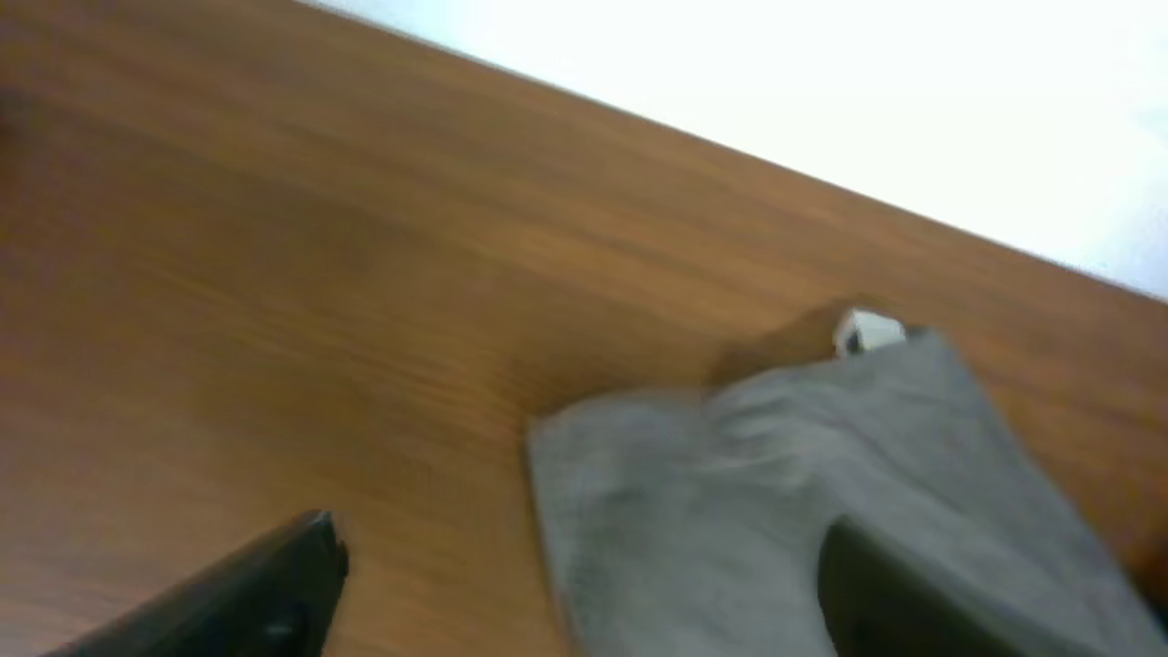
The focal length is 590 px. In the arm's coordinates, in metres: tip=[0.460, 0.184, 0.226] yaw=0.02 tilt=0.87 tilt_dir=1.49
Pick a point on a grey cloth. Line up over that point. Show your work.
Grey cloth: pixel (699, 484)
Where the gripper would land: (525, 584)
Offset right in the picture ≈ 0.097 m
Offset up in the picture ≈ 0.054 m
Picture right, in the arm's axes = (cos(yaw), sin(yaw)) = (cos(0.02), sin(0.02)) = (1.000, 0.020)
Picture up, in the arm's axes = (-sin(yaw), cos(yaw)) = (-0.020, 1.000)
Move = offset right × picture right + offset up × picture up = 0.097 × (1.000, 0.020) + 0.054 × (-0.020, 1.000) = (0.096, 0.056) m
Goal = tip + move = (0.460, 0.184) + (0.096, 0.056) = (0.556, 0.240) m
Distance to move = √(0.096² + 0.056²) = 0.111 m
Lined up already (within 0.02 m)? 0.111 ≥ 0.02, so no
